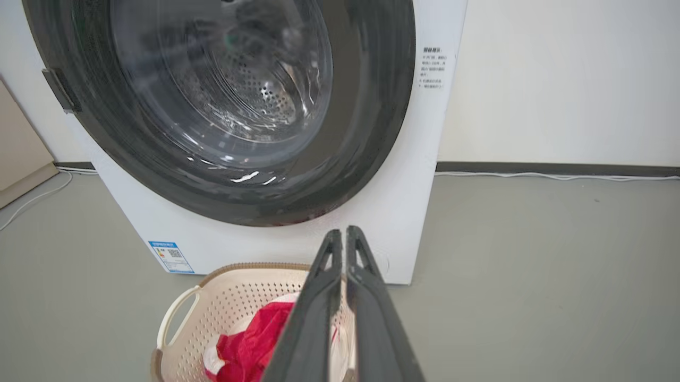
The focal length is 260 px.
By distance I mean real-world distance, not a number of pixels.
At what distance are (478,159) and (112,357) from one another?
1.194 metres

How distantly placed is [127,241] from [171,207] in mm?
517

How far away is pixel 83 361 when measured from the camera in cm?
54.7

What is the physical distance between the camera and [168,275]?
713mm

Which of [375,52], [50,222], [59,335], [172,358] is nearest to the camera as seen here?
[375,52]

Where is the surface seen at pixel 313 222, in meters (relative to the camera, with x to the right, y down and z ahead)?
(-0.053, 0.020, 0.511)

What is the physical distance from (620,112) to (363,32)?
0.987 meters

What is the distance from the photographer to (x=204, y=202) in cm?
46.9

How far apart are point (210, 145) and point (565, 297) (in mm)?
773

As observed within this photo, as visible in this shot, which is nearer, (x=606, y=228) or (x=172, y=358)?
(x=172, y=358)

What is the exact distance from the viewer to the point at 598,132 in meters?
0.821

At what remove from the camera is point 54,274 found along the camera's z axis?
2.532 ft

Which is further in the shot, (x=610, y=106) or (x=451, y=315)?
(x=610, y=106)

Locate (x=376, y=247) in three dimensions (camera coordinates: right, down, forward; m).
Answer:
(0.073, 0.073, 0.528)

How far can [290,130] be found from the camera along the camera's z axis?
433mm

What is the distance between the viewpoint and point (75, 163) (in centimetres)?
134.2

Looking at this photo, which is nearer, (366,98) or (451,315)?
(366,98)

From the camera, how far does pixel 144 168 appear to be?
1.484 ft

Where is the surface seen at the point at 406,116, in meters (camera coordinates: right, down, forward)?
(0.092, -0.133, 0.365)

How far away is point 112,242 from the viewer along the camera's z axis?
86.5 centimetres

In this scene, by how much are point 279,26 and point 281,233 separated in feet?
1.167

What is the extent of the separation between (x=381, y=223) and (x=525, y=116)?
0.706 m

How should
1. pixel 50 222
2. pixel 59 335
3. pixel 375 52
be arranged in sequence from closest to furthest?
pixel 375 52 → pixel 59 335 → pixel 50 222
